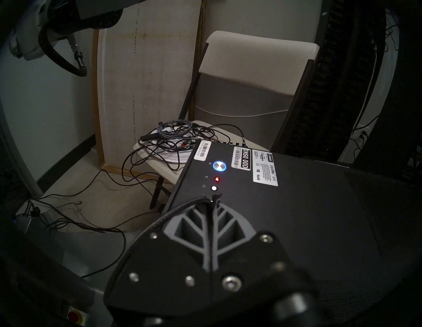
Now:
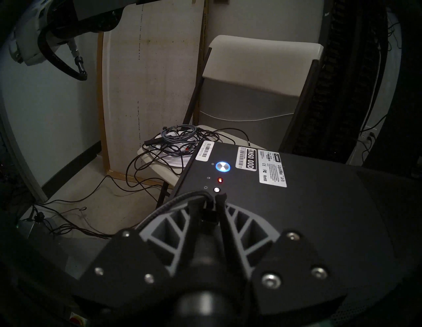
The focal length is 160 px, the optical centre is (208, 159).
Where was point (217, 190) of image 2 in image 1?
[214, 188]
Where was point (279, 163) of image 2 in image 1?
[272, 163]
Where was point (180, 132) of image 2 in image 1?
[176, 127]
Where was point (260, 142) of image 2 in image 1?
[254, 138]
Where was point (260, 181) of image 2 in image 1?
[254, 180]
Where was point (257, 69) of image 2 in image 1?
[253, 67]
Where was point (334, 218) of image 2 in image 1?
[320, 215]
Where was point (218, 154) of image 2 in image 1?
[215, 154]
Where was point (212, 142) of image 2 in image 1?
[208, 141]
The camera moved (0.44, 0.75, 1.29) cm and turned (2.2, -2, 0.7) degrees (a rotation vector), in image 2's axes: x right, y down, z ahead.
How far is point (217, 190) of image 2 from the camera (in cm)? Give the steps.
In image 1: (214, 188)
Lens distortion: small
Corrected for the turn = (214, 188) rotated by (-2.2, 2, -0.7) degrees = (220, 194)
Parallax in y = 194 - 190 = 4 px, too small to triangulate
Estimated depth ≈ 16.1 cm
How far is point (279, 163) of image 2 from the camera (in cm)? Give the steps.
In image 1: (272, 163)
Lens distortion: small
Corrected for the turn = (272, 163) rotated by (-2.2, 2, -0.7) degrees = (279, 168)
Parallax in y = 168 - 163 = 5 px, too small to triangulate
Estimated depth ≈ 20.3 cm
